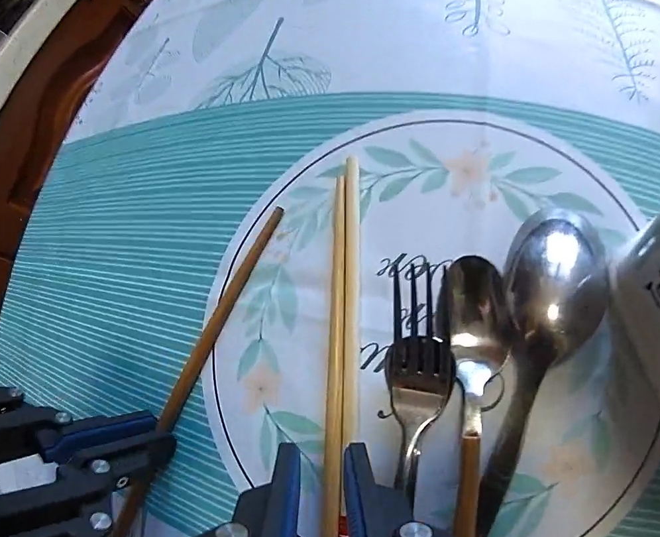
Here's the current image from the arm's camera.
| range to pixel x=331, y=38 | 0.221 m |
| measured depth of pixel x=602, y=126 | 0.149 m |
| range pixel x=286, y=371 to pixel x=430, y=111 | 0.135 m |
| pixel x=283, y=211 vs pixel x=286, y=371 farther | Pixel x=283, y=211 |
| closer to viewer pixel x=557, y=148 vs pixel x=425, y=112 | Pixel x=557, y=148 |
| pixel x=430, y=111 camera distance | 0.179 m |
| line length pixel x=557, y=148 to pixel x=283, y=211 | 0.127 m |
